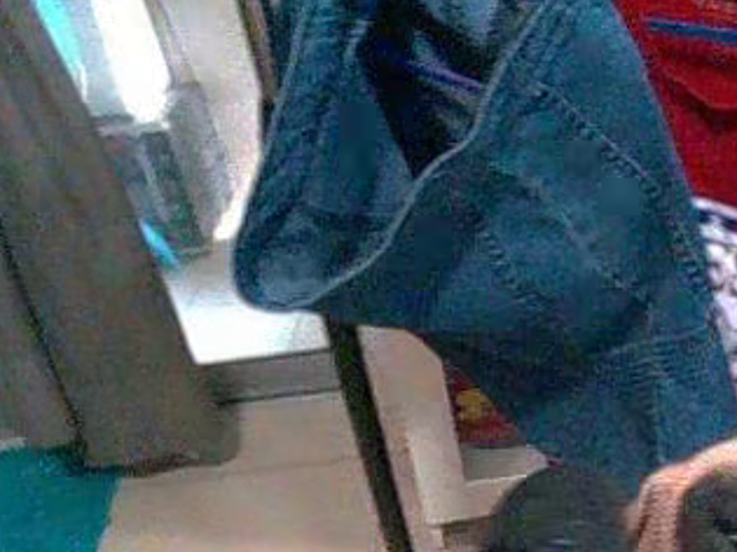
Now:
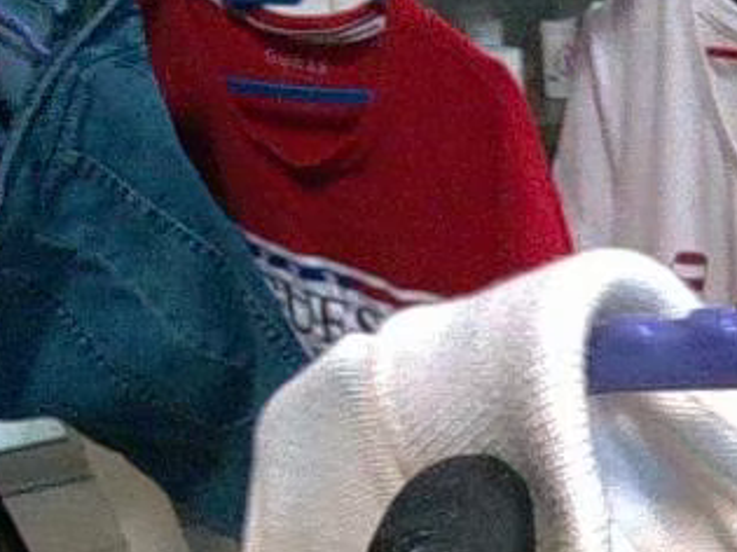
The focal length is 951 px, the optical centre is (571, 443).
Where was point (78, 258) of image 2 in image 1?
[518, 185]
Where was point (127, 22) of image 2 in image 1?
out of view
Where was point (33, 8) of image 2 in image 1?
out of view
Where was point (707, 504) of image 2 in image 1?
out of view
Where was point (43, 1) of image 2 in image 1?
out of view
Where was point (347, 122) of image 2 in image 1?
out of view
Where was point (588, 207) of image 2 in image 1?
out of view
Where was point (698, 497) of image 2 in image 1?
out of view
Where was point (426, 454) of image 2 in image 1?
out of view
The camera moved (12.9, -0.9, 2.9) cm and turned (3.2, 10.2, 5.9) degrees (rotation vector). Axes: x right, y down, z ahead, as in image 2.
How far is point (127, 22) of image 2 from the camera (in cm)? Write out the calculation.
In image 1: out of view, so can't triangulate
Depth ≈ 49.3 cm
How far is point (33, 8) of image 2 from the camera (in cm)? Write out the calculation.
In image 1: out of view, so can't triangulate
Depth ≈ 50.6 cm
